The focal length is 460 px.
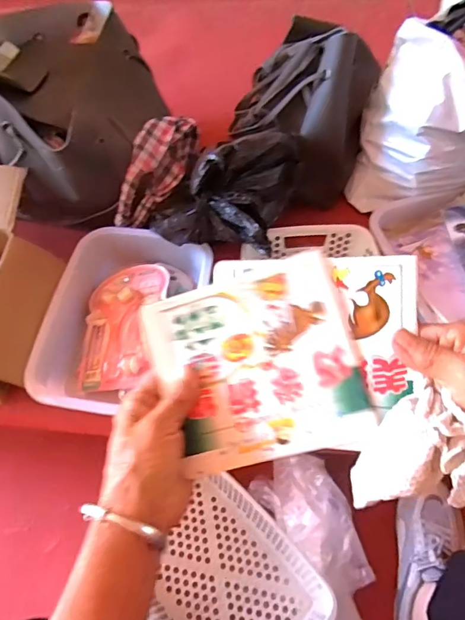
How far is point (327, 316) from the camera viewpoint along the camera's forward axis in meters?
0.322

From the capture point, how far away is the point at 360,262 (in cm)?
32.3

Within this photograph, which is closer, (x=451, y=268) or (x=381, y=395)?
(x=381, y=395)

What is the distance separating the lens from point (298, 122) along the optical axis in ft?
2.513

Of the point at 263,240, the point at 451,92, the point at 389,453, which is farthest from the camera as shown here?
the point at 451,92

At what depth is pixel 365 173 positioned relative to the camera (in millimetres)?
794

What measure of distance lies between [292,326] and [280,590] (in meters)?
0.527

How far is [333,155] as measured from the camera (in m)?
0.738

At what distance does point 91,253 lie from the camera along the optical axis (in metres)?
0.719

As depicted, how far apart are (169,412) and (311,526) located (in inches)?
18.01

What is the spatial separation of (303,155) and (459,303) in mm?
311

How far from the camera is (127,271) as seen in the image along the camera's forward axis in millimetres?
756

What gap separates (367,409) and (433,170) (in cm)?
53.8

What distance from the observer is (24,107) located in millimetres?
695

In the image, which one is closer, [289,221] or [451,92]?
[451,92]

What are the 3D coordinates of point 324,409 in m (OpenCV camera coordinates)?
(0.063, 0.069, 0.318)

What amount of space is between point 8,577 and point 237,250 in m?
0.610

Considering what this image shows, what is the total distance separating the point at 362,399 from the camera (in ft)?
1.034

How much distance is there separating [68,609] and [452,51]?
2.339 feet

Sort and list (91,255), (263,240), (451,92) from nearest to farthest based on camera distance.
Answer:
1. (263,240)
2. (451,92)
3. (91,255)

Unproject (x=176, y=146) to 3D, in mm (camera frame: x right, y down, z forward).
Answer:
(-92, -268, 759)

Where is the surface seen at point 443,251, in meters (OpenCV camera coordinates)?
(0.316, -0.088, 0.693)

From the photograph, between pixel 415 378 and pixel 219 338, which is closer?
pixel 415 378
